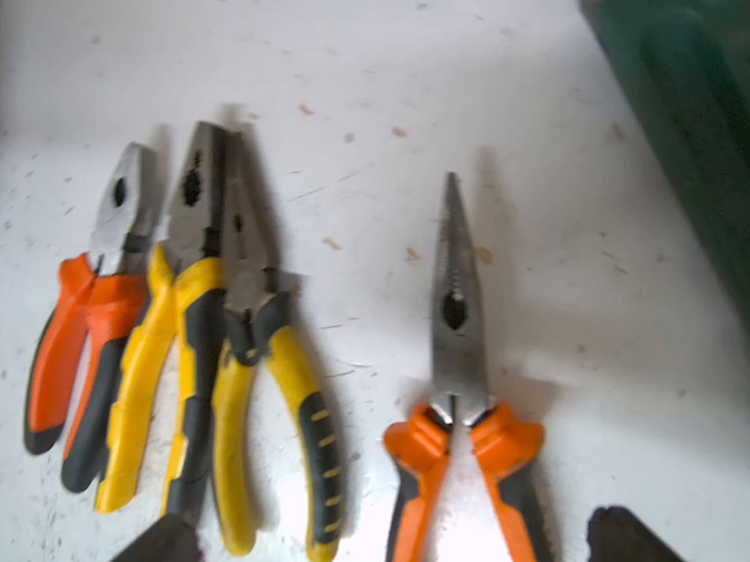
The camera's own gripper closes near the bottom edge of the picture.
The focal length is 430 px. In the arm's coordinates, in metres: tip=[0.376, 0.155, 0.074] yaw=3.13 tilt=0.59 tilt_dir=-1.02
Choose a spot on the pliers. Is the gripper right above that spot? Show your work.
Pliers: pixel (463, 405)
Going straight down, the gripper lands at: (434, 469)
Error right in the picture ≈ 0.008 m
Error up in the picture ≈ 0.019 m
Picture right, in the arm's axes = (cos(yaw), sin(yaw)) = (cos(3.13), sin(3.13)) = (-1.000, 0.012)
Picture up, in the arm's axes = (-sin(yaw), cos(yaw)) = (-0.012, -1.000)
Move = error right × picture right + error up × picture up = 0.008 × (-1.000, 0.012) + 0.019 × (-0.012, -1.000) = (-0.008, -0.019) m
Target = tip + move = (0.376, 0.155) + (-0.008, -0.019) = (0.368, 0.136) m
Length of the move = √((-0.008)² + (-0.019)²) = 0.021 m
Lined up (within 0.02 m)? 0.021 ≥ 0.02, so no
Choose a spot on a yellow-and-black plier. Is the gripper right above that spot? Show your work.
Yellow-and-black plier: pixel (258, 301)
Going straight down, the gripper lands at: (434, 469)
Error right in the picture ≈ -0.074 m
Error up in the picture ≈ 0.050 m
Picture right, in the arm's axes = (cos(yaw), sin(yaw)) = (cos(3.13), sin(3.13)) = (-1.000, 0.012)
Picture up, in the arm's axes = (-sin(yaw), cos(yaw)) = (-0.012, -1.000)
Move = error right × picture right + error up × picture up = -0.074 × (-1.000, 0.012) + 0.050 × (-0.012, -1.000) = (0.073, -0.051) m
Target = tip + move = (0.376, 0.155) + (0.073, -0.051) = (0.449, 0.104) m
Length of the move = √(0.073² + (-0.051)²) = 0.089 m
Lined up (within 0.02 m)? 0.089 ≥ 0.02, so no
